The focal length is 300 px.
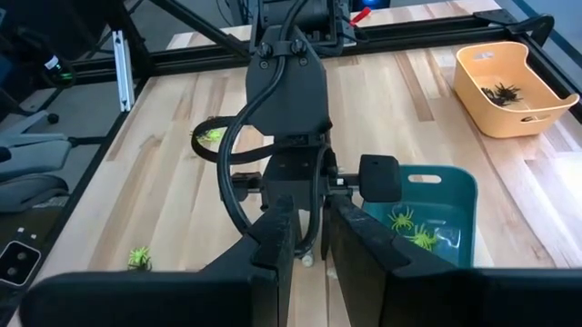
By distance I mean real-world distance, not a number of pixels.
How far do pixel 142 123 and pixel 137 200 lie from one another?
17.8 centimetres

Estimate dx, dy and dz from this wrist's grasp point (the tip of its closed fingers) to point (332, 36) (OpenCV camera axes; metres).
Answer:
(0.026, -0.124, 0.142)

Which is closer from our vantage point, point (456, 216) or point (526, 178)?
point (456, 216)

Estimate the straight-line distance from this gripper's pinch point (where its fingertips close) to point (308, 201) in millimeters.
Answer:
126

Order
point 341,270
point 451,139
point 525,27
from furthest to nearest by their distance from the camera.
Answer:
1. point 525,27
2. point 451,139
3. point 341,270

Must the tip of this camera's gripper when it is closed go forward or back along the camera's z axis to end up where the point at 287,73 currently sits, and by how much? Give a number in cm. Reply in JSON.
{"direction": "forward", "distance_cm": 9.6}

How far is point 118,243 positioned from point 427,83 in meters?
0.532

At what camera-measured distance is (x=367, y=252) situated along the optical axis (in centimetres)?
6.9

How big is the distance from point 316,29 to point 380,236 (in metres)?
0.225

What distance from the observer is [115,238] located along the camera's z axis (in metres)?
0.387

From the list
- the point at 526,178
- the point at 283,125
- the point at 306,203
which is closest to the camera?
the point at 283,125

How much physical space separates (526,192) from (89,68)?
2.848 ft

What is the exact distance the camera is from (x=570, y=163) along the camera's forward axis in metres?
0.364

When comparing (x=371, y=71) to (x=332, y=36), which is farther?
(x=371, y=71)

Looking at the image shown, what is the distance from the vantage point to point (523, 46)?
43.7 cm

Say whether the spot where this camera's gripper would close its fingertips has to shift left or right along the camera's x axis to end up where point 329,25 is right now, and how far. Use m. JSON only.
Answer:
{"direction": "right", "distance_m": 0.024}

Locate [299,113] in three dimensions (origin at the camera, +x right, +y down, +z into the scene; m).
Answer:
(0.007, -0.033, 0.210)

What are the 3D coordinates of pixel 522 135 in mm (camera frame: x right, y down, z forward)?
(314, -34, 395)

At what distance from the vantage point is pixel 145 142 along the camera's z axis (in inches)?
19.89

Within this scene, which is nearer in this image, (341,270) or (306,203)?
(341,270)

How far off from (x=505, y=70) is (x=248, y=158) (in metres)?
0.445

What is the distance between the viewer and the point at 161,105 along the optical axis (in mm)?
569

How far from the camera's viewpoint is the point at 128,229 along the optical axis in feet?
1.294

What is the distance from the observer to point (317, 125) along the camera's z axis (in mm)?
211

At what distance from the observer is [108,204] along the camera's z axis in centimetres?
42.6

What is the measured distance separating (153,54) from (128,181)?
339mm

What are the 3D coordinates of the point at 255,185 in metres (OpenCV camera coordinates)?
(-0.036, 0.026, 0.308)
